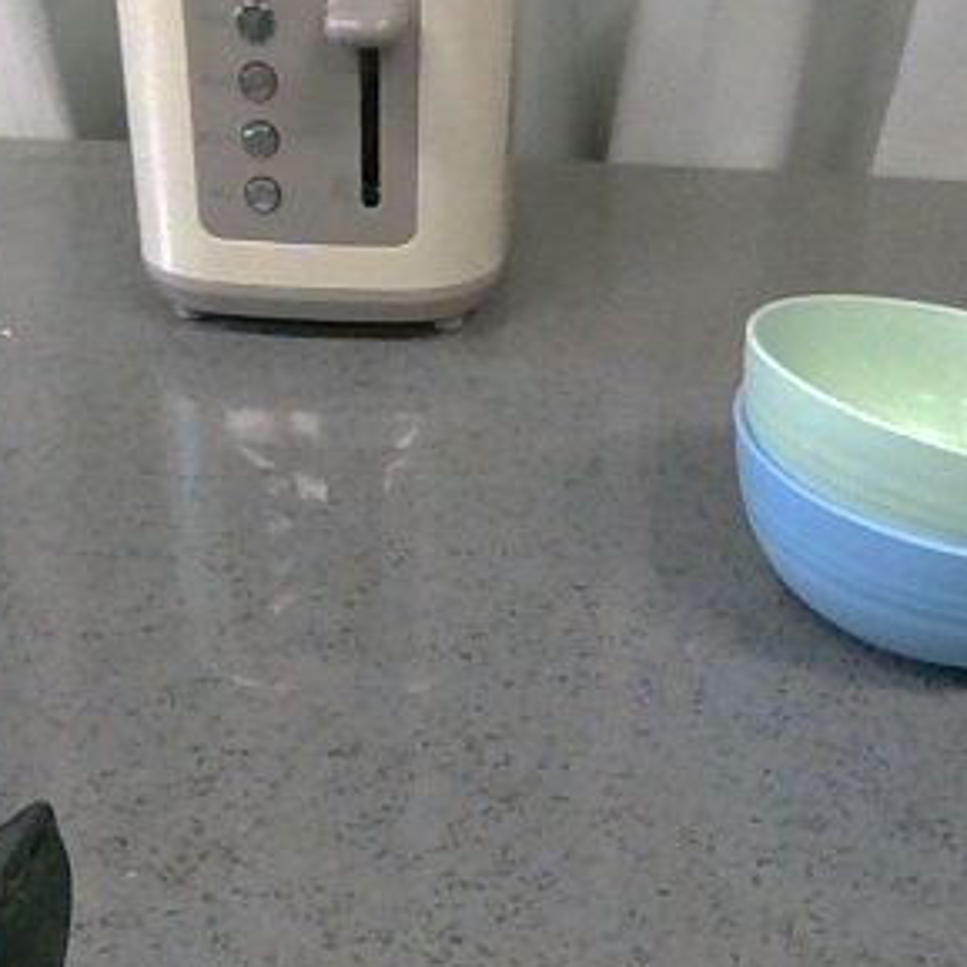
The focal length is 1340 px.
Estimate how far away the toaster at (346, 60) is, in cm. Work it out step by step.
True span ~ 14.6 cm
Endpoints: (122, 52), (513, 66)
Span in the image = sqrt((513 - 122)**2 + (66 - 52)**2) = 391 px
Distance from the camera = focal length * true span / span in the image = 1340 * 14.6 / 391 = 50.0 cm
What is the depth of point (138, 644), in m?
0.373
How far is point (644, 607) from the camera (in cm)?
39.4
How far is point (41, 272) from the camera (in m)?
0.621
